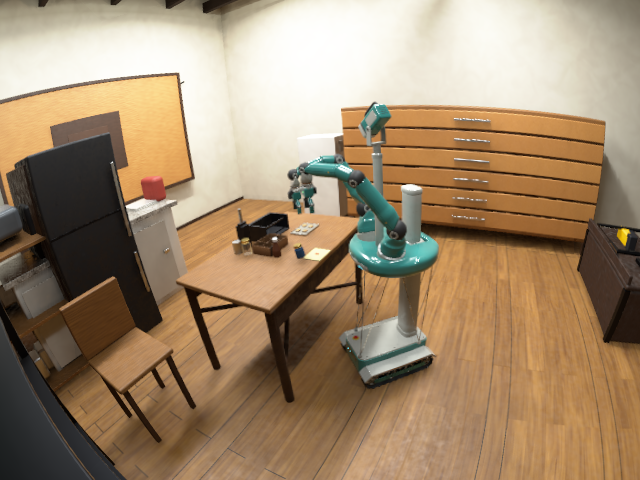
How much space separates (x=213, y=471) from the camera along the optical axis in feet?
4.814

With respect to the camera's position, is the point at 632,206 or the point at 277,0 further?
the point at 277,0

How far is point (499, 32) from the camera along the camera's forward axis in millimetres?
3384

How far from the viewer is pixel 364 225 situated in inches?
76.26

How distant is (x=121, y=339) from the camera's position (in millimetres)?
1781

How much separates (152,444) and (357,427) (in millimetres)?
1332

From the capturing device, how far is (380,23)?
4.111 meters

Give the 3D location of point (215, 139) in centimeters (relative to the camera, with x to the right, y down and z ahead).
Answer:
(-201.6, -193.9, 581.4)

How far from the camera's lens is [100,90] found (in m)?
3.429

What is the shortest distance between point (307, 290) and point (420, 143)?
2640mm

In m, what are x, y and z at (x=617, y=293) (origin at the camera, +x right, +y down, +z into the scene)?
(2.436, 0.438, 1.827)

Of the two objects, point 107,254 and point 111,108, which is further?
point 111,108

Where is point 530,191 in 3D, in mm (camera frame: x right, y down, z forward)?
(2512, -579, 3267)

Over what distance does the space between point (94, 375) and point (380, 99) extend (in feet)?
16.684

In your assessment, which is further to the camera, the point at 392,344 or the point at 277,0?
the point at 277,0

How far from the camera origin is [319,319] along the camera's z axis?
9.170ft

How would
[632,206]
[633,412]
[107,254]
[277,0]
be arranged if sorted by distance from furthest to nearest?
[277,0], [632,206], [107,254], [633,412]

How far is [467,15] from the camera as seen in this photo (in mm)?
3486

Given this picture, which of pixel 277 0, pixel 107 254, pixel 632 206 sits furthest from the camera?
pixel 277 0

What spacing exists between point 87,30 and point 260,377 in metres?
4.979

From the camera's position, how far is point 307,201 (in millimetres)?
1795

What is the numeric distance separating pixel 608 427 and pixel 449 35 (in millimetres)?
4851

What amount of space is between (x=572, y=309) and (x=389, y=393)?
201.3cm
